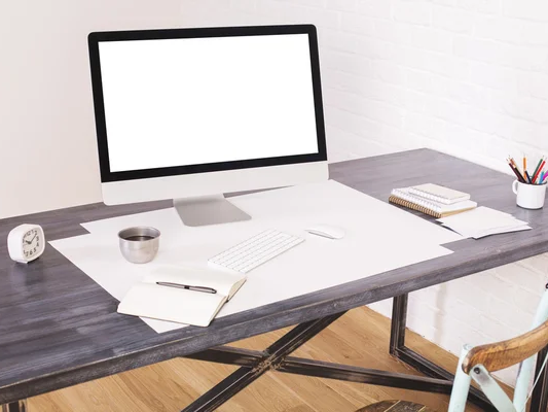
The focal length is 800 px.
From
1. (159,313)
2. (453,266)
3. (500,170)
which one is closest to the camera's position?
(159,313)

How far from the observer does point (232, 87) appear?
200 cm

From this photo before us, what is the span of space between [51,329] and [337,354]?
1.46 meters

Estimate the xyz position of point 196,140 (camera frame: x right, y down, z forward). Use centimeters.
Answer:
(-19, -16, 197)

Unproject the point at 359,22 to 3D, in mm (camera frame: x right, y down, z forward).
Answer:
(300, -646, 2819)

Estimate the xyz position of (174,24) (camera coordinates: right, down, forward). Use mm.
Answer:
(-469, -853, 3768)

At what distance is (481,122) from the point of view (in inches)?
97.1

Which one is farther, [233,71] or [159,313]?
[233,71]

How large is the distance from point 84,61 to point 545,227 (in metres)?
2.30

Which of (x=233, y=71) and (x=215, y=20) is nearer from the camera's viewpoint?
(x=233, y=71)

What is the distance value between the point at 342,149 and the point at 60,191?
1396mm

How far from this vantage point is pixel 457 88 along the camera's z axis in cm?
252

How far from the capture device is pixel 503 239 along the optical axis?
1.92 m

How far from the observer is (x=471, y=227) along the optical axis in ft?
6.44

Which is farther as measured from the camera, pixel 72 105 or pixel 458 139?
pixel 72 105

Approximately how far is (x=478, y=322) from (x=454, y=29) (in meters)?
0.95

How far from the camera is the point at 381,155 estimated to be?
8.84 ft

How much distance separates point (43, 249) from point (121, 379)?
0.92 metres

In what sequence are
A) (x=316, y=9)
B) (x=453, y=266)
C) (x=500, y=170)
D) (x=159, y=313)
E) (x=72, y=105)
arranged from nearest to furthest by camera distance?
1. (x=159, y=313)
2. (x=453, y=266)
3. (x=500, y=170)
4. (x=316, y=9)
5. (x=72, y=105)

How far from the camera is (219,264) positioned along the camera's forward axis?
1744 millimetres

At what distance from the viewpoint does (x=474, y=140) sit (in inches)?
98.5

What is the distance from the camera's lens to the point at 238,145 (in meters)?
2.02

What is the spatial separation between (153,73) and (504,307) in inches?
53.3
